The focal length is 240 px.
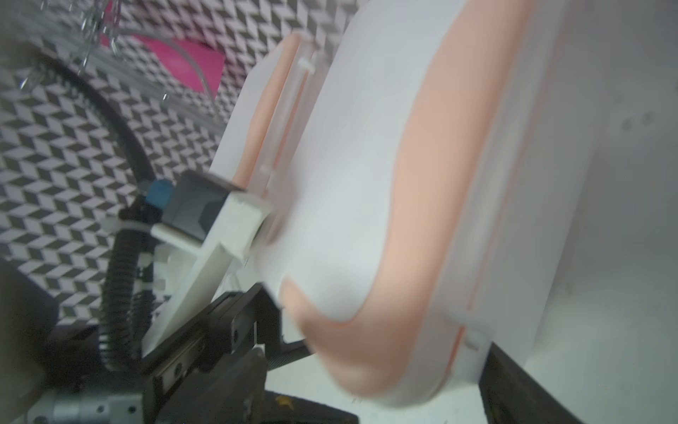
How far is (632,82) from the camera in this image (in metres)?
0.182

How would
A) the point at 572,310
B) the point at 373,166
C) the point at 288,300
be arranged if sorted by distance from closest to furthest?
the point at 373,166 → the point at 288,300 → the point at 572,310

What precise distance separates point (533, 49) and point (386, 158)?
0.049 meters

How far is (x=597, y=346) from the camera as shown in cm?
15.3

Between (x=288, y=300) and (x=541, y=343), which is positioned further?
(x=541, y=343)

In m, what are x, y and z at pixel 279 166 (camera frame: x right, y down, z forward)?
(-0.081, -0.056, 0.261)

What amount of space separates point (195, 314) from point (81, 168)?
0.653 metres

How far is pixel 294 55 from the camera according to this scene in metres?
0.265

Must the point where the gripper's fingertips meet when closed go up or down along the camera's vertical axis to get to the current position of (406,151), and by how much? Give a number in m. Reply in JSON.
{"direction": "up", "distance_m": 0.071}

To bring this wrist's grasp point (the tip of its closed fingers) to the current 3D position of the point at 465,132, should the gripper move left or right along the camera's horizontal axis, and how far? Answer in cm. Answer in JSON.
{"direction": "right", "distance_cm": 3.1}

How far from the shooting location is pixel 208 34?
0.435m

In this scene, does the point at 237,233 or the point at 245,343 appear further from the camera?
the point at 245,343

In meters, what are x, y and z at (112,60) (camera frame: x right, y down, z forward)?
(-0.561, -0.346, 0.549)

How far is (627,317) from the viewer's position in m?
0.148

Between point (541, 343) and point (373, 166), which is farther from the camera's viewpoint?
point (541, 343)

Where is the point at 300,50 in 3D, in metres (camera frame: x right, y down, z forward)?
(-0.060, -0.180, 0.267)

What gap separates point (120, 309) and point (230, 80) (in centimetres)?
55.5

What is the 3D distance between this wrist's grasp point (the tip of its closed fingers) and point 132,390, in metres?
0.100

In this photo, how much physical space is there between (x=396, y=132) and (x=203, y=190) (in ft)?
0.360

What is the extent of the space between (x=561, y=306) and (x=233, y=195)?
23.0 centimetres

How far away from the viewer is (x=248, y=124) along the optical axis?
0.894 feet

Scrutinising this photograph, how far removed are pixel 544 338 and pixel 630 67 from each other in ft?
0.685

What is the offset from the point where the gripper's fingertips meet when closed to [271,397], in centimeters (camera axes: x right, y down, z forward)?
(-3.9, 2.7, 1.6)

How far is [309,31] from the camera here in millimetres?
390

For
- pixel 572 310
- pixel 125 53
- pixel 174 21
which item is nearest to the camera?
pixel 572 310

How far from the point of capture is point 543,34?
0.067 metres

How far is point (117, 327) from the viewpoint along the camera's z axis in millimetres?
114
